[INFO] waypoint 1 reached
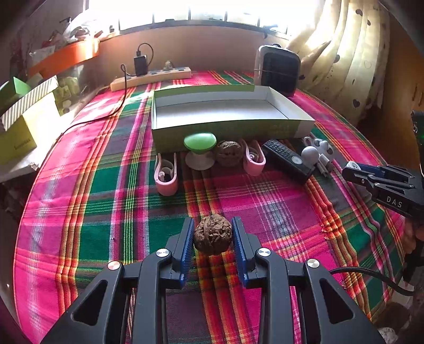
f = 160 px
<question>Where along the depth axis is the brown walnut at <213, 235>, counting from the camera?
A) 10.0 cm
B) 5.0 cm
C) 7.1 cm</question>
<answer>A</answer>
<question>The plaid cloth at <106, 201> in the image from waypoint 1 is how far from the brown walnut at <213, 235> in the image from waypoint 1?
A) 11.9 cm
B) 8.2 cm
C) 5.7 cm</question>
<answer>A</answer>
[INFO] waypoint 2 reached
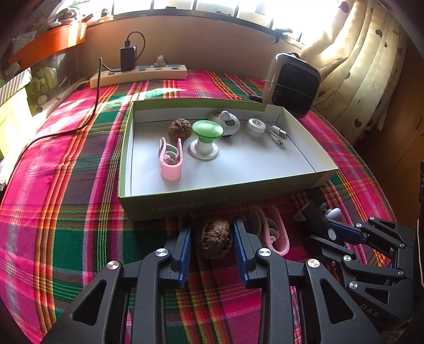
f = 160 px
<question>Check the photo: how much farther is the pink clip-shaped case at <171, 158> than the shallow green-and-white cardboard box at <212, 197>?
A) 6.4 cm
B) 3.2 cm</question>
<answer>B</answer>
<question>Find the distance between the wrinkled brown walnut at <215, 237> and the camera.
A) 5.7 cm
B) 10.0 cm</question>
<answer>B</answer>
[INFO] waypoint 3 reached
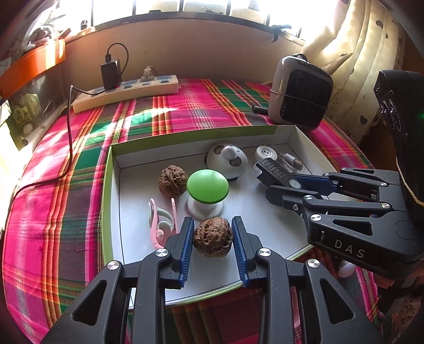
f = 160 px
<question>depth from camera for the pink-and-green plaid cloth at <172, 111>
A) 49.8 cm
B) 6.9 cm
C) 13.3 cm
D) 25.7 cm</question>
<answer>D</answer>
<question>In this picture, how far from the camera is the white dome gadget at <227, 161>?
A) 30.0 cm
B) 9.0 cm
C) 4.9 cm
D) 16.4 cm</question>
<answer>D</answer>
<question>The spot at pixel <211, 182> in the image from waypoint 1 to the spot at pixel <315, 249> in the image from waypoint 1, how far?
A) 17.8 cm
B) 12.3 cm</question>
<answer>B</answer>
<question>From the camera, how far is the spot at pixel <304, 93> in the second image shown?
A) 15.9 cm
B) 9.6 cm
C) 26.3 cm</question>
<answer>C</answer>
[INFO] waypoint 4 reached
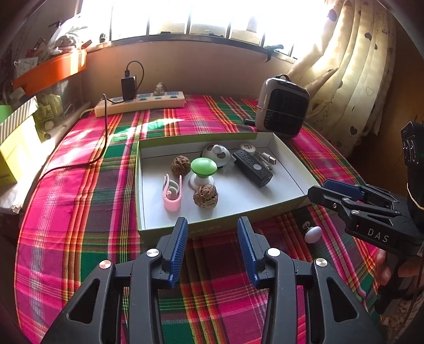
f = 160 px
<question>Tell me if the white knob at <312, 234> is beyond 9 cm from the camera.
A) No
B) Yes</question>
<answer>B</answer>
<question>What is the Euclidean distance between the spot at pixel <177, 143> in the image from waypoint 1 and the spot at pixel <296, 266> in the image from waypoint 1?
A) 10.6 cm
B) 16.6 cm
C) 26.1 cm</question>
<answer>B</answer>
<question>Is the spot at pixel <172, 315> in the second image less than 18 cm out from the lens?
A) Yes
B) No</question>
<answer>A</answer>
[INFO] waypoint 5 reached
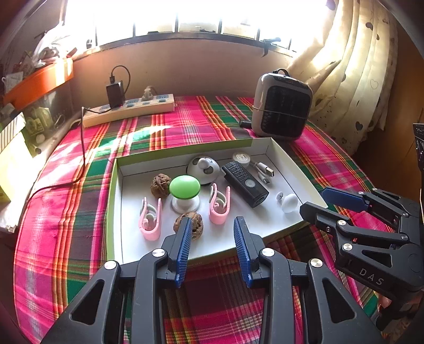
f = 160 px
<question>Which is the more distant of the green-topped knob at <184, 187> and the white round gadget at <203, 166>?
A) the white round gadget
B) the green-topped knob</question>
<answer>A</answer>
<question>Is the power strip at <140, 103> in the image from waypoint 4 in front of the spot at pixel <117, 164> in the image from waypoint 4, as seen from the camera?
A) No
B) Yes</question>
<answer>A</answer>
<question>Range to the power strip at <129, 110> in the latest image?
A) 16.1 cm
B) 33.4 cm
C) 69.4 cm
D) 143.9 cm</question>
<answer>B</answer>
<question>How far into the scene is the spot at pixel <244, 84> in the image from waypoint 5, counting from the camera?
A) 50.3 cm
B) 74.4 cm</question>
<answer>A</answer>
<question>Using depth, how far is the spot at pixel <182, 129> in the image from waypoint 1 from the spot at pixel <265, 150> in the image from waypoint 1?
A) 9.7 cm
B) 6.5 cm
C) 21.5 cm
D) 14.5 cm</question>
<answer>A</answer>
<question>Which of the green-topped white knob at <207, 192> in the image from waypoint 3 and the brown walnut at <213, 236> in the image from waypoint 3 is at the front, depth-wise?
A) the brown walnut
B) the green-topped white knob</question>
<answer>A</answer>
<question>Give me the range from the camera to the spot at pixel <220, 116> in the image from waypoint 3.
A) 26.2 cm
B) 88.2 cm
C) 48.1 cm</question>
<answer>A</answer>
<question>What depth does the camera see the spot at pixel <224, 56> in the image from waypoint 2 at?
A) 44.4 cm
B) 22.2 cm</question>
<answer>A</answer>
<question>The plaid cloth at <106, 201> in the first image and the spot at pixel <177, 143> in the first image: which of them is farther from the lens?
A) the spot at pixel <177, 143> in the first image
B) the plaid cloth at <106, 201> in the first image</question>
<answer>A</answer>
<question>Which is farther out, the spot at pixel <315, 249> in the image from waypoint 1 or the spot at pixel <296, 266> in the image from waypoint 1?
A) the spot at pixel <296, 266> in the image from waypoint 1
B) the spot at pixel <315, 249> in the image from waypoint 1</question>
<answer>B</answer>
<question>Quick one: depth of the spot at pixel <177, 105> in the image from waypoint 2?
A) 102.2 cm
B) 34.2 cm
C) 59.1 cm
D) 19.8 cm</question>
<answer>D</answer>
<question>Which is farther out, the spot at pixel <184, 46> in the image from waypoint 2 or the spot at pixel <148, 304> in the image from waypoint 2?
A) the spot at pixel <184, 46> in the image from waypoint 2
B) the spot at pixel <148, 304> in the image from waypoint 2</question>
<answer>A</answer>
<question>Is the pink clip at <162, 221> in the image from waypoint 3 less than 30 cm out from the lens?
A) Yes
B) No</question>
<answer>A</answer>
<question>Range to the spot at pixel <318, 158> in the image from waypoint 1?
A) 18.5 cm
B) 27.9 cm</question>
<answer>A</answer>
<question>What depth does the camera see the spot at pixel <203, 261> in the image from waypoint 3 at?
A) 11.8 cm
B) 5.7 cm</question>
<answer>A</answer>
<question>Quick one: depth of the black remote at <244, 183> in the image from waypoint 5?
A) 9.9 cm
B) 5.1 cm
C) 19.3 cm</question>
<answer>C</answer>
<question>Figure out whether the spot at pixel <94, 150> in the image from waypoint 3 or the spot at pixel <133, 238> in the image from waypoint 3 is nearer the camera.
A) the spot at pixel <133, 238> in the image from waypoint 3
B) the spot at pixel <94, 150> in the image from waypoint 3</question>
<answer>A</answer>
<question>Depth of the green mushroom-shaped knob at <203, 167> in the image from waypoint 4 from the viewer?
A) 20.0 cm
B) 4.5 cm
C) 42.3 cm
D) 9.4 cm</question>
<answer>A</answer>
